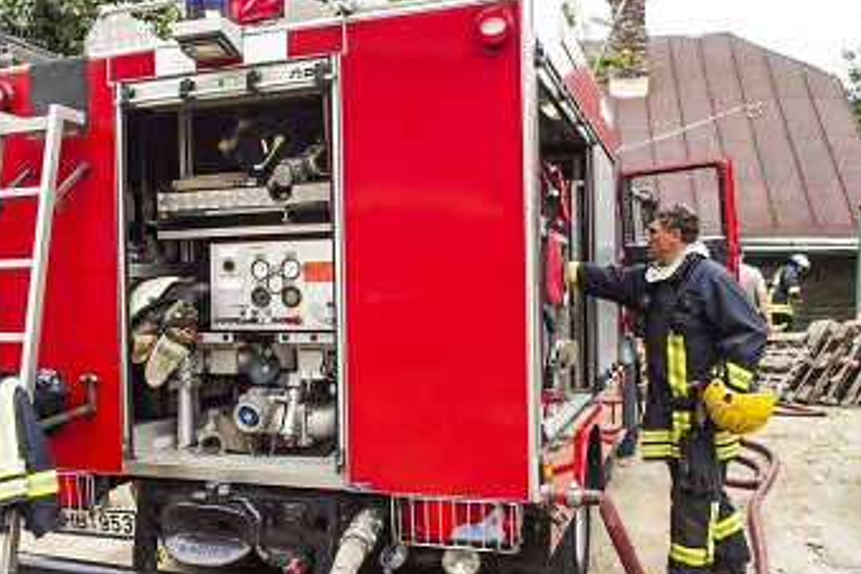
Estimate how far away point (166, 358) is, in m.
3.576
